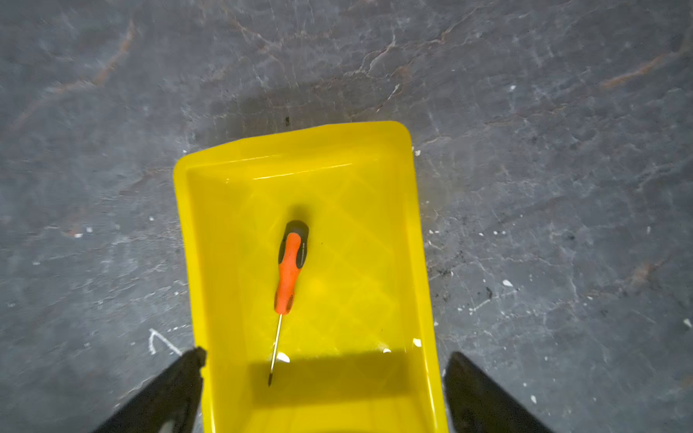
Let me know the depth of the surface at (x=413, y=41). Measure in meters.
0.264 m from the camera.
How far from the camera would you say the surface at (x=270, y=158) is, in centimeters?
Around 19.1 cm.
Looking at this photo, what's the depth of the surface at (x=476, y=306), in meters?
About 0.264 m.
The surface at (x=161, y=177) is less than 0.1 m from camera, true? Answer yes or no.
no
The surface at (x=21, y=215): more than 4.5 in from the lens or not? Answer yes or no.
yes
